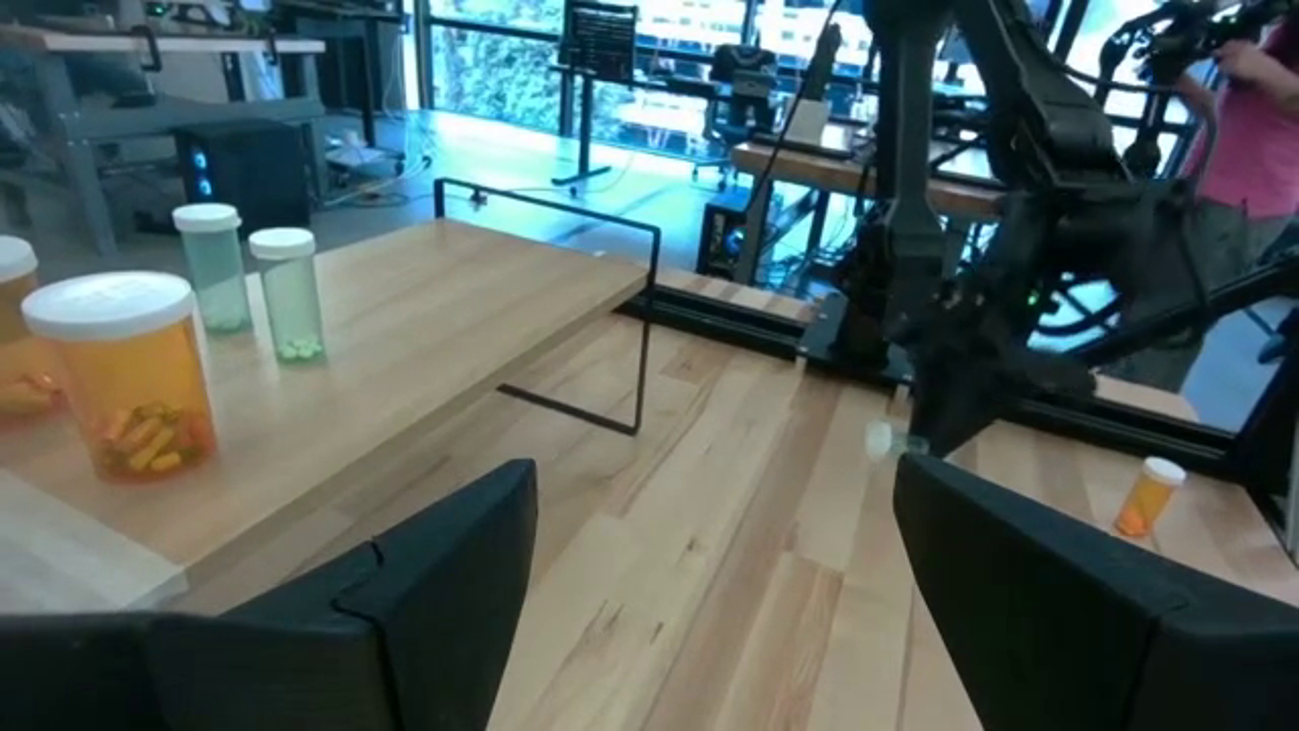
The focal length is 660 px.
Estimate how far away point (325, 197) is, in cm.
341.7
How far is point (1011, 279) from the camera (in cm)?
46.5
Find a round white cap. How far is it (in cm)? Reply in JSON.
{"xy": [118, 305], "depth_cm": 21.5}
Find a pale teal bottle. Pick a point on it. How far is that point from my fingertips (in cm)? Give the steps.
Where the fingertips would meet: pixel (717, 486), depth: about 11.0 cm
Pale teal bottle: pixel (281, 246), depth: about 29.2 cm
Forward = object depth - fingertip depth = 29.2 - 11.0 = 18.2 cm
Right of the fingertips: about -17.8 cm
Down from the fingertips: about -7.5 cm
Straight-line distance = sqrt(forward^2 + right^2 + down^2) = sqrt(18.2^2 + (-17.8)^2 + (-7.5)^2) = 26.5 cm
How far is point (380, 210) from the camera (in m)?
3.53
